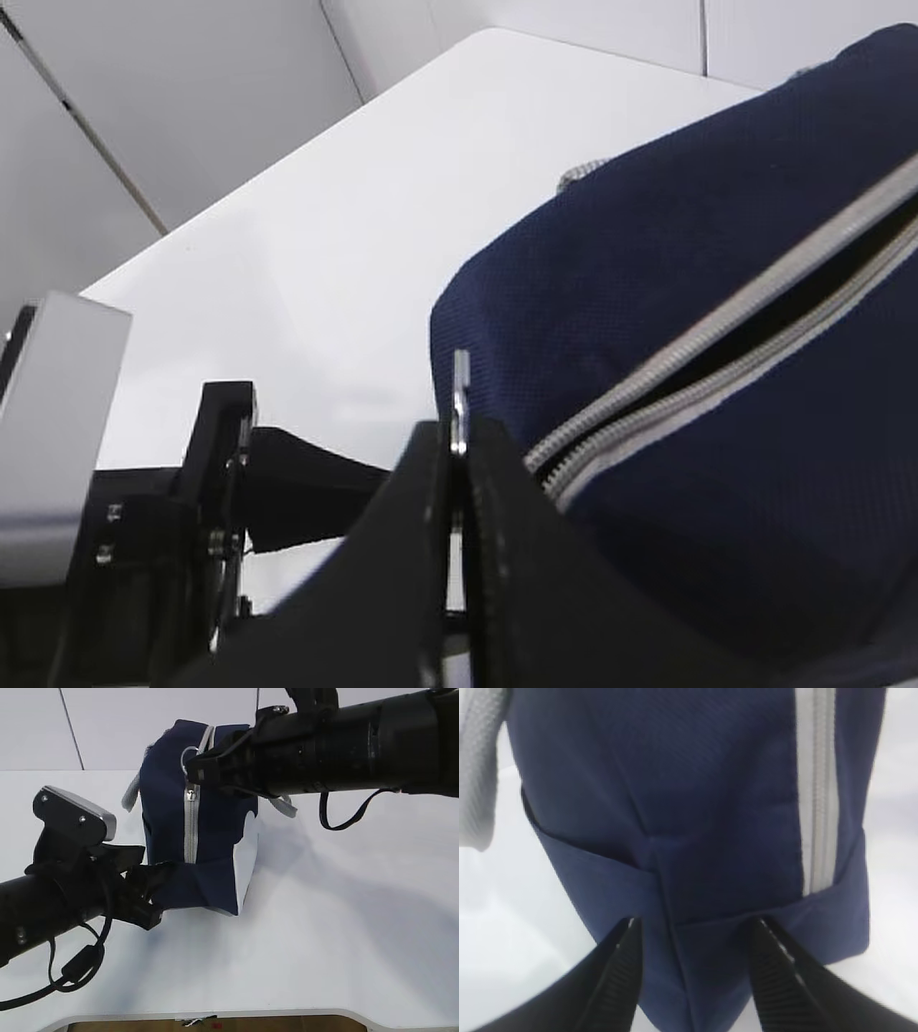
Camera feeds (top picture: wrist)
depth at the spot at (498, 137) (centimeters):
69.0
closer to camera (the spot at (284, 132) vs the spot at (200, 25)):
spot at (200, 25)
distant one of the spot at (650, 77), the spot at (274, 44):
spot at (274, 44)
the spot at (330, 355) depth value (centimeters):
54.8
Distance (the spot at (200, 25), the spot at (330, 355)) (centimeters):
70.9
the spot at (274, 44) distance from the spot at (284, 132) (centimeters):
13.8
